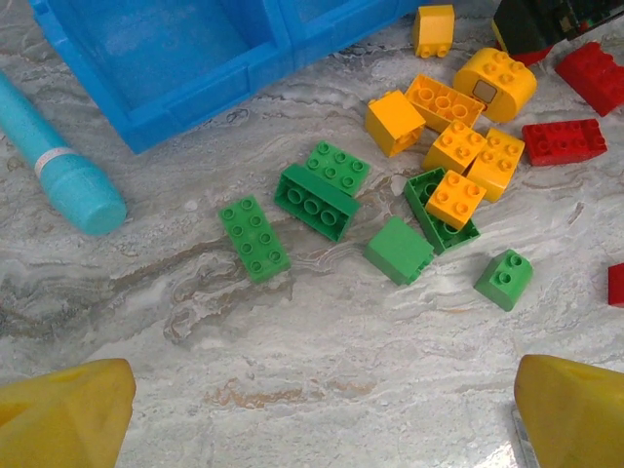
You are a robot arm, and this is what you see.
Find the true width of the orange lego near 393,122. Use cm. Tell me briefly. Answer: The orange lego near 393,122 is approximately 4.0 cm in width.
What is the distance between the camera and the orange lego near 393,122, in cm? Answer in a sentence. Answer: The distance between the lens and the orange lego near 393,122 is 31.1 cm.
Which is the more distant of the blue tray near 163,65 and the teal tube? Answer in a sentence. Answer: In terms of distance to the camera, between the blue tray near 163,65 and the teal tube the larger belongs to the blue tray.
